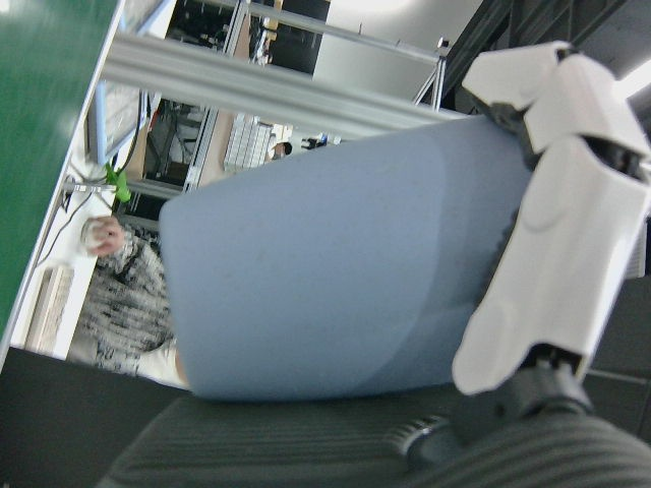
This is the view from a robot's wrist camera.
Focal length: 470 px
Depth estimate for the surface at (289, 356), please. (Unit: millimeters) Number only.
197
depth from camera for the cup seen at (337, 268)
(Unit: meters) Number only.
0.188
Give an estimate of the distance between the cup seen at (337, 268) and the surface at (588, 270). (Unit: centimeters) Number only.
8.8
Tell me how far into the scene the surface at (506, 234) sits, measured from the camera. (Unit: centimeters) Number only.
12.6
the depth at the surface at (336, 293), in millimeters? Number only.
189
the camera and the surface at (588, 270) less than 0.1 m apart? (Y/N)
N.
